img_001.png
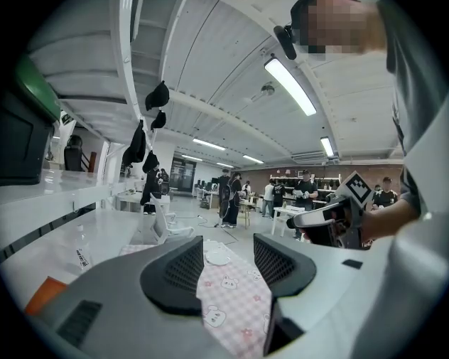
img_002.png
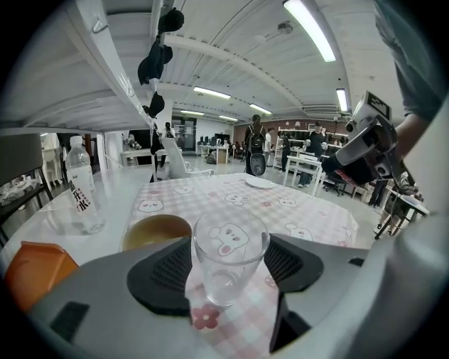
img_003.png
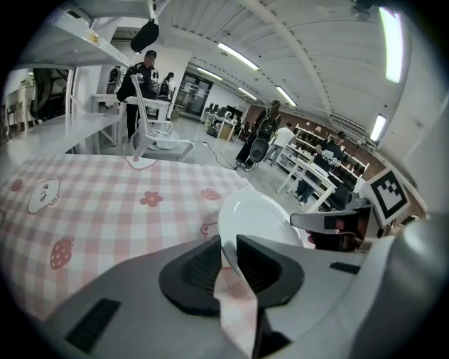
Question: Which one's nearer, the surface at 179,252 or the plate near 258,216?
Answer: surface at 179,252

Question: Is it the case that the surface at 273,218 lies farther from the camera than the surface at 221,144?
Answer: no

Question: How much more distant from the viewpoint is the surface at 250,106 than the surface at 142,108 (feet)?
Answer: 15

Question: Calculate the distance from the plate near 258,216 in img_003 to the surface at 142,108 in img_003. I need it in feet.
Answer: 2

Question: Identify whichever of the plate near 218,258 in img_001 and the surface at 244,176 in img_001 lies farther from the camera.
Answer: surface at 244,176 in img_001

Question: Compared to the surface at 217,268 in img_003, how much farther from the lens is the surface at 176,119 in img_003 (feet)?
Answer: 13

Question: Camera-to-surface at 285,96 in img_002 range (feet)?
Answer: 9

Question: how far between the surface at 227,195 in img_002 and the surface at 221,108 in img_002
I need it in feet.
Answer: 19

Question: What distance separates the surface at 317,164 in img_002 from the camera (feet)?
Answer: 5

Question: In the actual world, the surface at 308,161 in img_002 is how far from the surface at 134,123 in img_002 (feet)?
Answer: 8

